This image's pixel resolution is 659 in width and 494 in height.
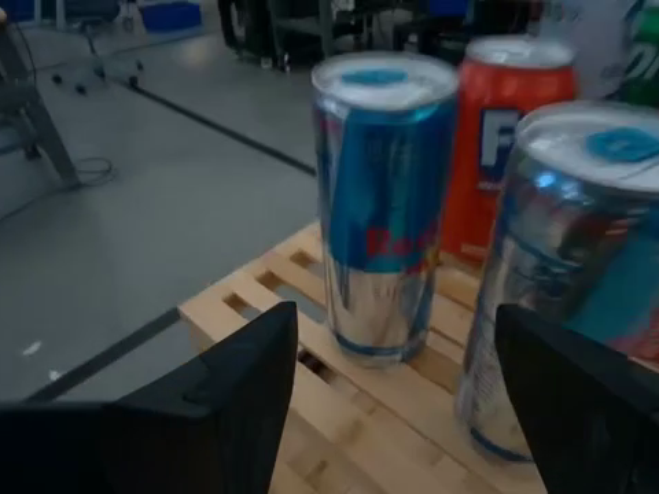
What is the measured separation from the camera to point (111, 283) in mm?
1850

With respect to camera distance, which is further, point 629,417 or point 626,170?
point 626,170

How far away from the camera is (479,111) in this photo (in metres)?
0.213

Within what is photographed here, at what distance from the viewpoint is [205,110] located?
3.292 meters

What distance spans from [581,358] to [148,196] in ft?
8.244

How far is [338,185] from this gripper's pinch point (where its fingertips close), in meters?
0.066

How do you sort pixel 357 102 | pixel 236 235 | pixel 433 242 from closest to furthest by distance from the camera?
pixel 357 102 → pixel 433 242 → pixel 236 235

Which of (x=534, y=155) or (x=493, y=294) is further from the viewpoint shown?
(x=493, y=294)

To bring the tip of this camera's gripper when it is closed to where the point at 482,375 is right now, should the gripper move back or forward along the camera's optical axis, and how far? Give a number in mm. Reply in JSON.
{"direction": "forward", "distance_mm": 49}

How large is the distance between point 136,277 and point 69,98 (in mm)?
2490

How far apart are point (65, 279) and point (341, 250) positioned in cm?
201.7

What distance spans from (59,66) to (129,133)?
5.416ft

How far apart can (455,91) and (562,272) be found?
68mm

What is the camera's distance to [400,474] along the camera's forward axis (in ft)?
0.576

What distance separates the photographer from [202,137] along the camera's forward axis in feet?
9.607

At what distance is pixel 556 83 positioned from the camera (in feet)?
0.653

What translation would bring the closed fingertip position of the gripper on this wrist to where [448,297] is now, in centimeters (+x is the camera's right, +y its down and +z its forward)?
(5.0, 0.9, 14.7)

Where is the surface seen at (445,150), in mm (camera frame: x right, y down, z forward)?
(40, -33, 151)

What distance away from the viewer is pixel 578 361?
71 millimetres

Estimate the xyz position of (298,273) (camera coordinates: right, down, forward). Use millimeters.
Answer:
(-18, 17, 276)

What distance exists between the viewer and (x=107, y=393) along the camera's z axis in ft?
4.693

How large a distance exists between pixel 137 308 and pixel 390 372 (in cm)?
169.5

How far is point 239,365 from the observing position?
0.072 metres

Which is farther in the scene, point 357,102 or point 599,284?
point 357,102

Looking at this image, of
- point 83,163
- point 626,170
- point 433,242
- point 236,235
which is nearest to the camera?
point 626,170

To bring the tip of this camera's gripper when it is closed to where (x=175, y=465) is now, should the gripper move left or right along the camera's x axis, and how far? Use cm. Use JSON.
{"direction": "left", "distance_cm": 3.6}

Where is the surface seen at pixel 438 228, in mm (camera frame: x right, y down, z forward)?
(43, -7, 172)
